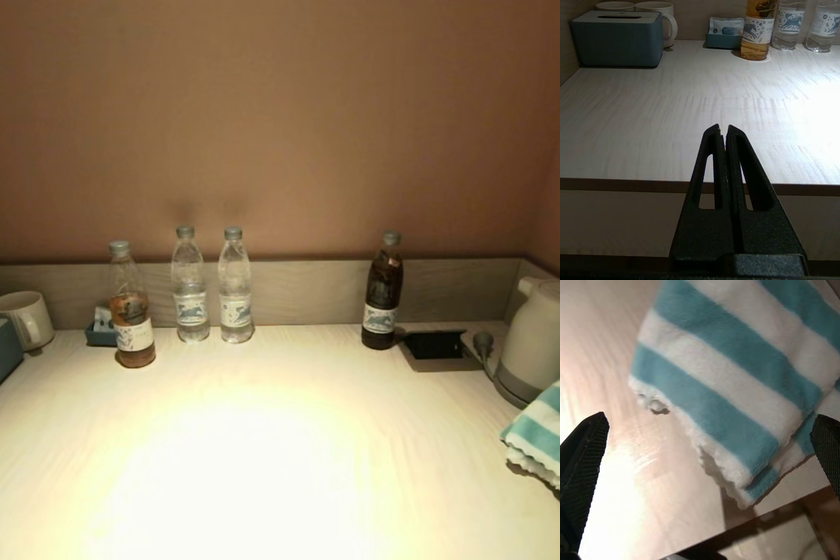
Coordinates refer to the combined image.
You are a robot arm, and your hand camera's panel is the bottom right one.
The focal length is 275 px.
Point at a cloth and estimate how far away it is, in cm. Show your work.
Pixel: (739, 386)
Opposite edges: (686, 432), (826, 296)
Apparent size = √((826 - 686)² + (432 - 296)²) = 195 px
Real size ≈ 15.9 cm
Depth = focal length · real size / apparent size = 275 · 15.9 / 195 = 22.4 cm
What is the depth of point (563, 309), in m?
0.331
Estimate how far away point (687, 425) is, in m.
0.220
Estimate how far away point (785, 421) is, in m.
0.198
